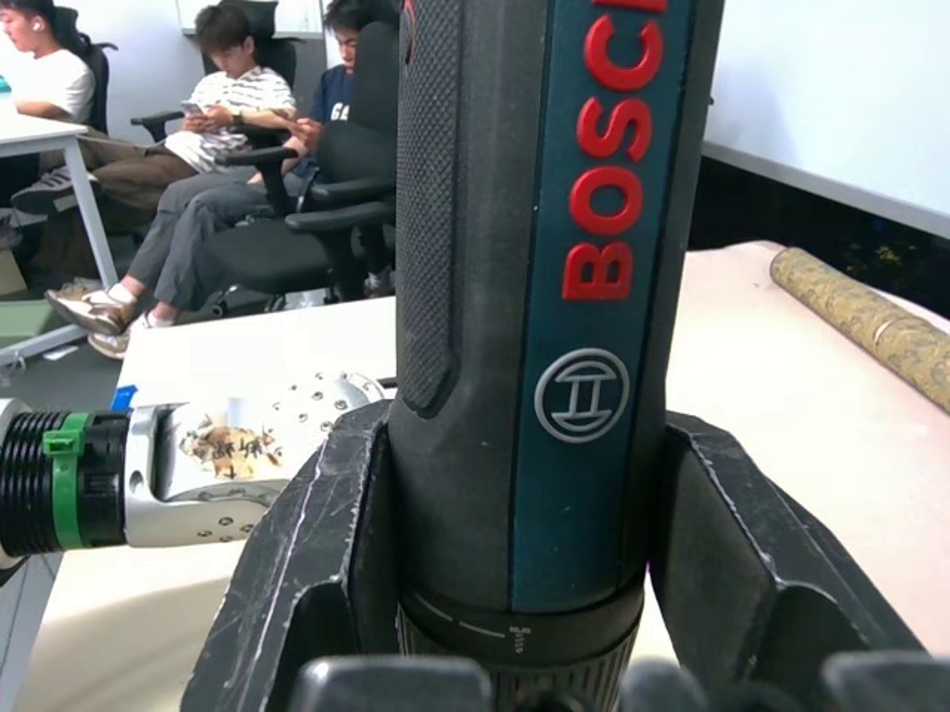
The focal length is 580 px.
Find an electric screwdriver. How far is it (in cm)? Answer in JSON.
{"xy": [552, 117], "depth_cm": 5.8}
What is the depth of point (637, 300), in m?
0.065
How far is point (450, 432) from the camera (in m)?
0.069
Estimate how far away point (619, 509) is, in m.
0.074
